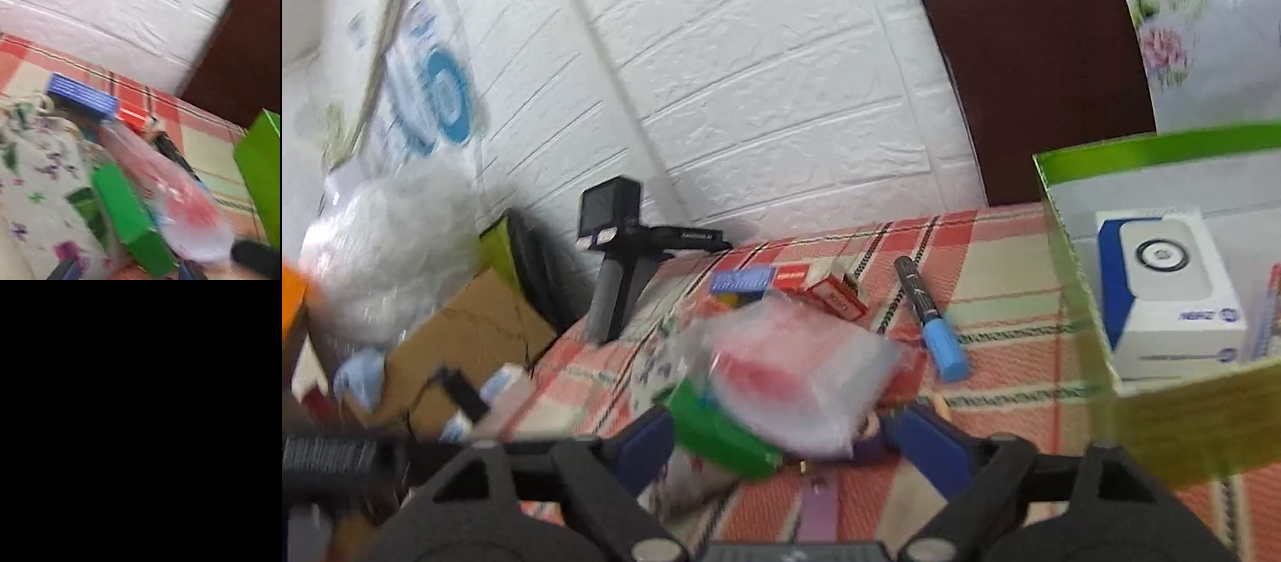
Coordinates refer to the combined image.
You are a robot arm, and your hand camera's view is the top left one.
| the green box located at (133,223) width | 2 cm. |
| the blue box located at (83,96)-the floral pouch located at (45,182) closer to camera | The floral pouch. |
